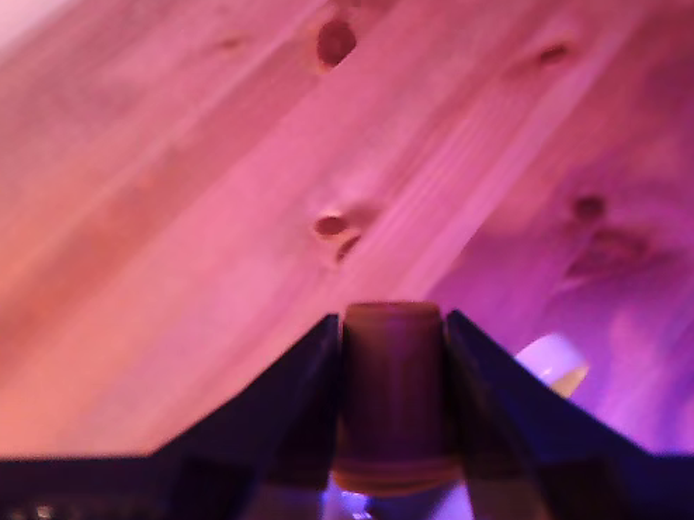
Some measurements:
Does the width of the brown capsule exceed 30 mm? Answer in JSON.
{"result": false}
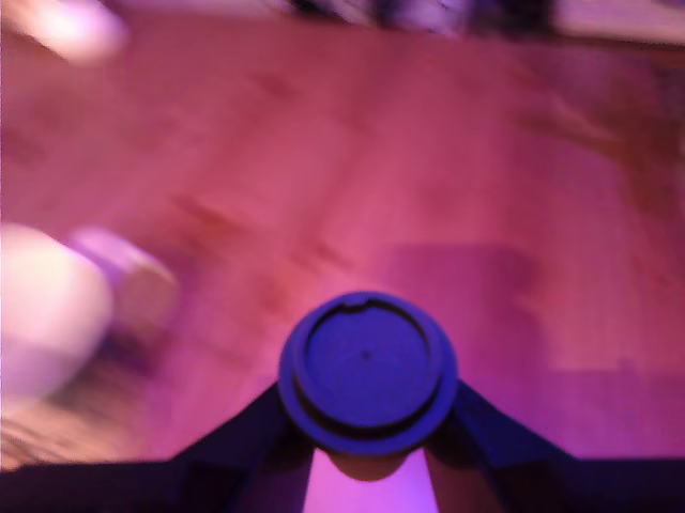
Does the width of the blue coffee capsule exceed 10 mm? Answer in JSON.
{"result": true}
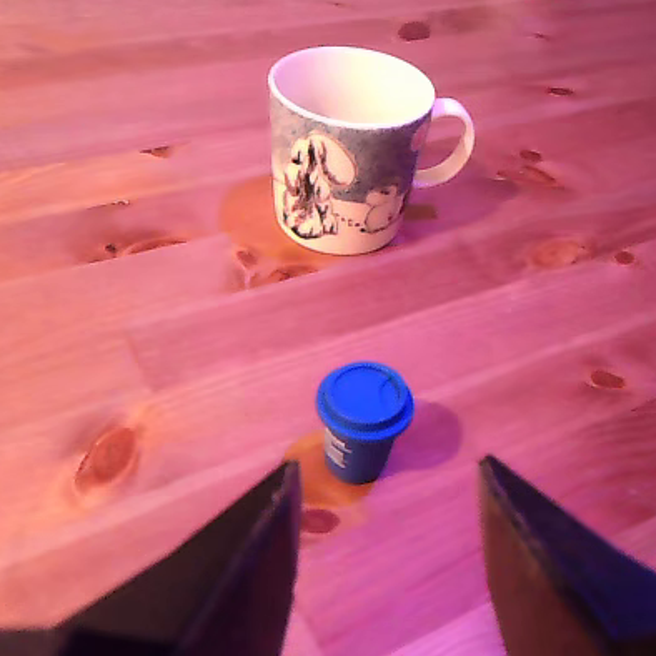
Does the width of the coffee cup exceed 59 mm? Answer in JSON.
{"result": true}
